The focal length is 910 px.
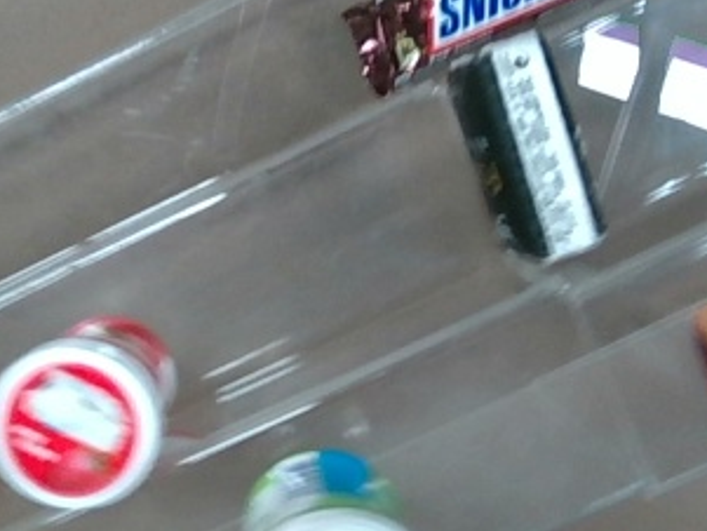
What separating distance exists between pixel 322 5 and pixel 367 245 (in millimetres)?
118

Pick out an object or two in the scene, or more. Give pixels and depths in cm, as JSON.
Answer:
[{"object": "red-lidded bottle", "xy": [78, 419], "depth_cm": 28.0}]

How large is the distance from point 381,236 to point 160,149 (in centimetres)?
11.7

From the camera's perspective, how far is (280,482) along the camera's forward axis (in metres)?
0.290

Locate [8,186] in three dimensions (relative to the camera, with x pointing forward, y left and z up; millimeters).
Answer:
(438, 173, 40)

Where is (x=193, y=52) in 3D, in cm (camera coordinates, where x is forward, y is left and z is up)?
(44.1, 7.9, 10.4)

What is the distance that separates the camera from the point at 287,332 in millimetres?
454

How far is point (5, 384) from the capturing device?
278 millimetres

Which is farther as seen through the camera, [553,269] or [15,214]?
[15,214]

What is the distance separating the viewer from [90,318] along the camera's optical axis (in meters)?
0.447

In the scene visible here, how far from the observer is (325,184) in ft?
1.479

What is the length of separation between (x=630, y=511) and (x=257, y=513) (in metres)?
0.266

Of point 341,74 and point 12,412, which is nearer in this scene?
point 12,412

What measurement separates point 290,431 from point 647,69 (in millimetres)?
247

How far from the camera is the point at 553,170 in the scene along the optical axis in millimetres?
318

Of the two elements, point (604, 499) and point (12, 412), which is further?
point (604, 499)

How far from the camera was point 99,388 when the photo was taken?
28.1cm

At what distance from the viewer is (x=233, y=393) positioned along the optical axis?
0.450 metres
